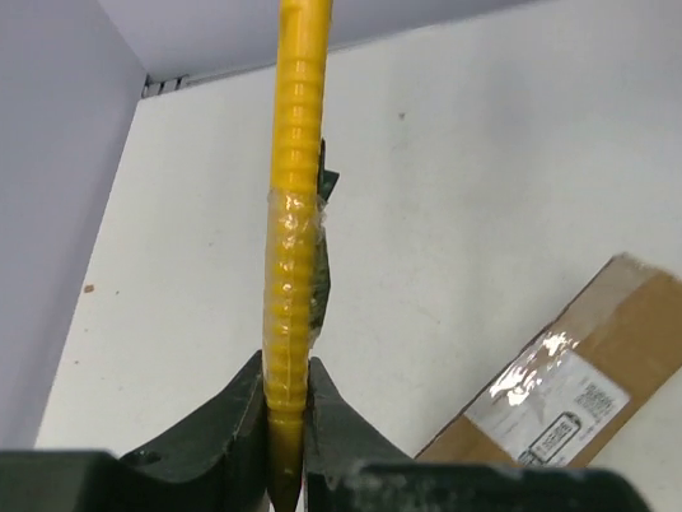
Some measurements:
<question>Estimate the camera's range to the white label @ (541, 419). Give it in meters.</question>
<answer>0.305</answer>
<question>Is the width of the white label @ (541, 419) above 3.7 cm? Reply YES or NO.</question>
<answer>YES</answer>
